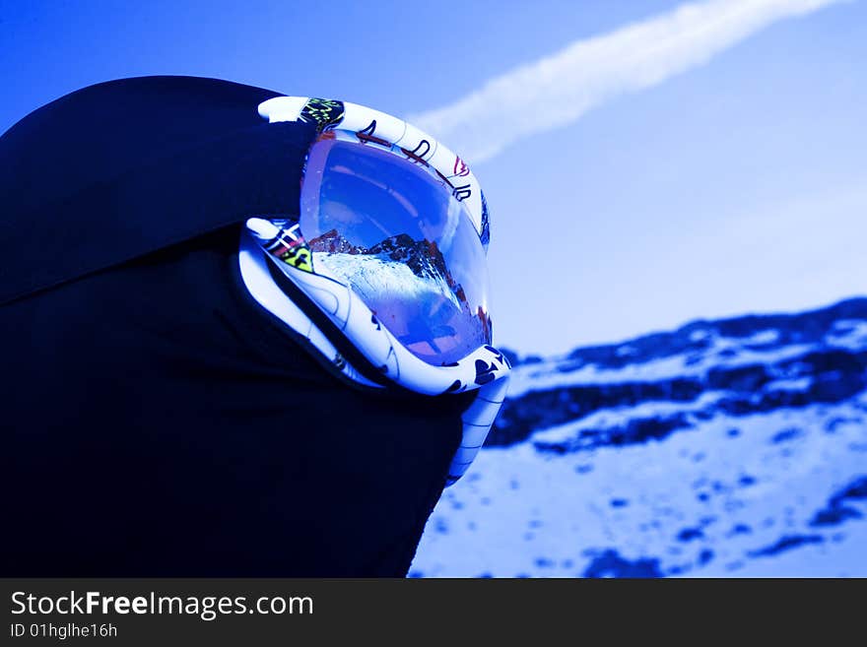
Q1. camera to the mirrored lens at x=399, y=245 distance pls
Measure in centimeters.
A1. Somewhere near 62 cm.

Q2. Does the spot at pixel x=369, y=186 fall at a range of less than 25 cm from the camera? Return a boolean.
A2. False

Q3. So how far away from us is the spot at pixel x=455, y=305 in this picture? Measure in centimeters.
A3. 65 cm.

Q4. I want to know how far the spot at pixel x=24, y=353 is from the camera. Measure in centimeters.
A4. The camera is 58 cm from the spot at pixel x=24, y=353.

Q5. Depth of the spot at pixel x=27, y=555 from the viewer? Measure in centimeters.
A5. Roughly 58 cm.

